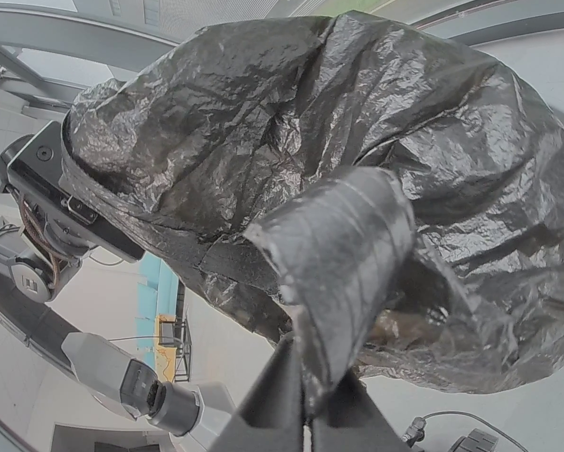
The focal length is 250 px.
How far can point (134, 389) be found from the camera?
0.325 meters

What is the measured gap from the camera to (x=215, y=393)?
40.7 centimetres

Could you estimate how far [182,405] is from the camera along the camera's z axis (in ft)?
1.180

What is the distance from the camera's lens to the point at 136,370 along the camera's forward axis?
34.5cm

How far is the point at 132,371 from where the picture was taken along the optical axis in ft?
1.115
